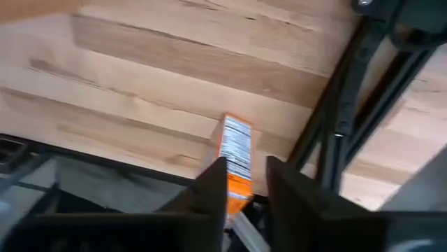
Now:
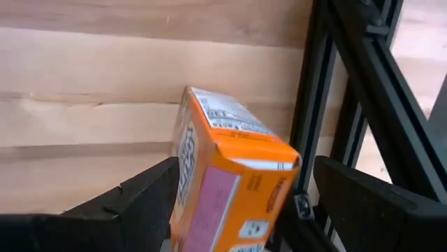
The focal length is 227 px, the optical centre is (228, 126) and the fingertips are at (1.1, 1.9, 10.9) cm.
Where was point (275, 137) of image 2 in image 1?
[247, 179]
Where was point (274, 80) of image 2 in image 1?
[285, 123]
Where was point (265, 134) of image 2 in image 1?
[243, 176]
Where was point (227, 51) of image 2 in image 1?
[257, 99]
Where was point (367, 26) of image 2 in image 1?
[335, 129]
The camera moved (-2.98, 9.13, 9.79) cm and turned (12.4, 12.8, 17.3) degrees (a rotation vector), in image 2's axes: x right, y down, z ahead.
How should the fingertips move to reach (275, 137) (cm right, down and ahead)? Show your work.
Same point in image 1: (247, 179)
Lens distortion: small
Without the rotation = (247, 179) rotated by (-12.4, -12.8, -17.3) degrees = (220, 233)
Parallax in y = 233 − 137 = 96 px
Pixels from centre = 233 − 126 = 107 px
Depth = (focal length × move down − pixels from centre × move ahead) / parallax = (227 × 9.13 − 107 × 9.79) / 96 = (2072.51 − 1047.53) / 96 = 1024.98 / 96 = 10.7 cm
Right of the camera = (x − centre x) × depth / focal length = (275 − 228) × 10.7 / 227 = 2.2 cm
Down from the camera = (y − centre y) × depth / focal length = (137 − 126) × 10.7 / 227 = 0.5 cm
Offset = (right, down, depth) − fingertips = (2.2, 0.5, 10.7) − (1.1, 1.9, 10.9) = (1.1, -1.4, -0.2) cm
Would the fingertips close on that exact spot? maybe
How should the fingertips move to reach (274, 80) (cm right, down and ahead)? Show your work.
Same point in image 1: (285, 123)
Lens distortion: small
Without the rotation = (285, 123) rotated by (-12.4, -12.8, -17.3) degrees = (238, 162)
Parallax in y = 162 − 80 = 82 px
Pixels from centre = 162 − 126 = 36 px
Depth = (focal length × move down − pixels from centre × move ahead) / parallax = (227 × 9.13 − 36 × 9.79) / 82 = (2072.51 − 352.44) / 82 = 1720.07 / 82 = 21.0 cm
Right of the camera = (x − centre x) × depth / focal length = (274 − 228) × 21.0 / 227 = 4.3 cm
Down from the camera = (y − centre y) × depth / focal length = (80 − 126) × 21.0 / 227 = -4.3 cm
Offset = (right, down, depth) − fingertips = (4.3, -4.3, 21.0) − (1.1, 1.9, 10.9) = (3.2, -6.2, 10.1) cm
Would the fingertips close on that exact spot? no
